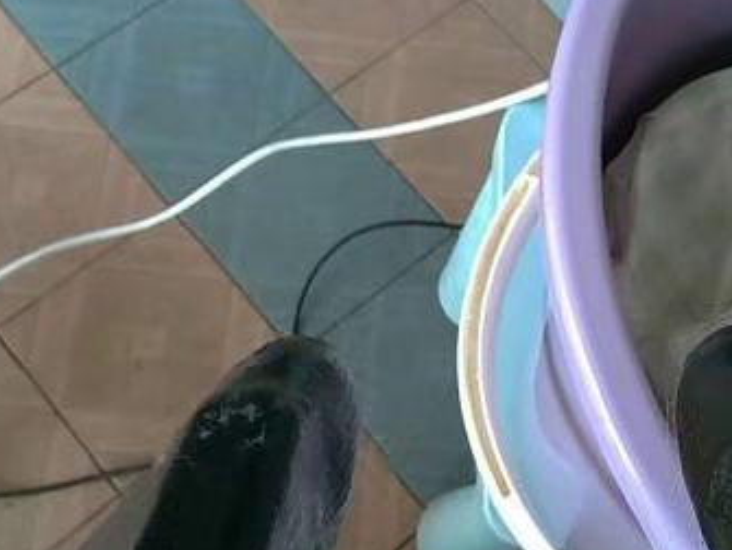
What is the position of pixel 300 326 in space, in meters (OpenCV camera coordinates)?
(-0.060, 0.050, 0.844)

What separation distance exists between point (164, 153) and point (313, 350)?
0.849 metres

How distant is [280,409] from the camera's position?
7.5 centimetres

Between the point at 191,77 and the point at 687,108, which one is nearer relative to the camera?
the point at 687,108

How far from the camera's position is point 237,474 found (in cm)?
6.7

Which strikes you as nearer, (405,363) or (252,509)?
(252,509)

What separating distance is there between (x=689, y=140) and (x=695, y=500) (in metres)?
0.260

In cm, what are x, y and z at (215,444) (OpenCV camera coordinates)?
(-1.2, 1.3, 7.1)

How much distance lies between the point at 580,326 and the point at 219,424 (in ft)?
0.474

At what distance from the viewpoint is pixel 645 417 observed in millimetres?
194

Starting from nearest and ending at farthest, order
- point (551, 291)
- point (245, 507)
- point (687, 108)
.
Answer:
point (245, 507), point (551, 291), point (687, 108)

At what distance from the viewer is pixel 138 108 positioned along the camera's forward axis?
36.44 inches

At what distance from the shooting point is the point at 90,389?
2.729 feet

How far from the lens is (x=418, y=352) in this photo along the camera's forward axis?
83.2 cm

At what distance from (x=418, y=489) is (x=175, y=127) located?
1.416ft

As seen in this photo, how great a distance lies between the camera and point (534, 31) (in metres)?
0.932

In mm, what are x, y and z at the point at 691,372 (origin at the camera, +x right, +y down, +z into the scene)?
(37, 11, 97)

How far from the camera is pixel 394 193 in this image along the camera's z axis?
88.6cm

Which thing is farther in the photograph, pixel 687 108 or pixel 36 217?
pixel 36 217

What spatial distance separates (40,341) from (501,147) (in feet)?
1.549

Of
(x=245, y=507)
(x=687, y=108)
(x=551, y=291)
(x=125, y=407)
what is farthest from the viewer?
(x=125, y=407)

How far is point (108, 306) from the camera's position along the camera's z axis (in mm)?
858

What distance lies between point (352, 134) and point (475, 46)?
0.527ft
